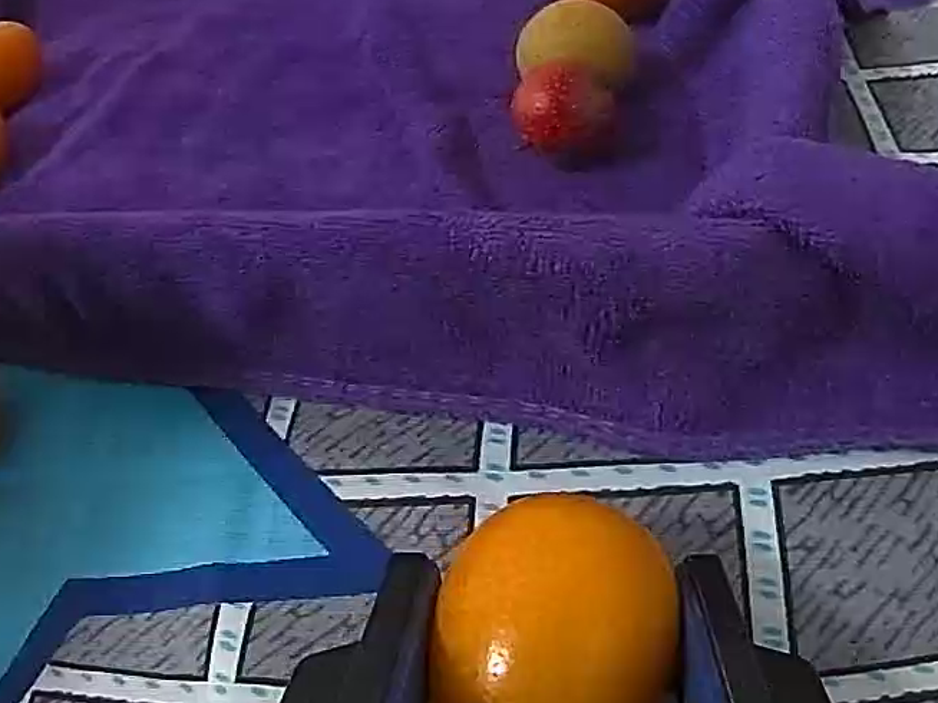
Determine the physical width of the red fruit @ 565,114. Measure in inches. Answer in JSON. -> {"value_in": 0.9}
Give me the depth of the orange @ 557,611. Measure in inches. Answer in JSON. -> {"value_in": 3.9}
